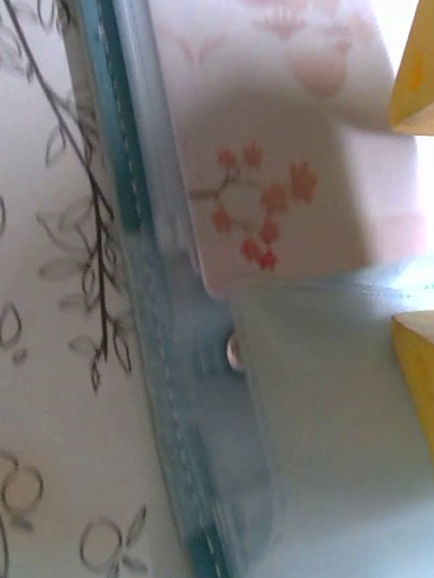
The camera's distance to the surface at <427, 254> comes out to 9.8 cm.
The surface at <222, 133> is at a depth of 8.2 cm.
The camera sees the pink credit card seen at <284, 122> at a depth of 8.6 cm.
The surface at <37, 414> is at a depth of 7.1 cm.
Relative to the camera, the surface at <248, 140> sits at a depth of 8.4 cm.
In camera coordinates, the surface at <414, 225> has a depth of 9.7 cm.
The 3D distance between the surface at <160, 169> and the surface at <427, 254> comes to 5.3 cm.
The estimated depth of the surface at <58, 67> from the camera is 7.5 cm.
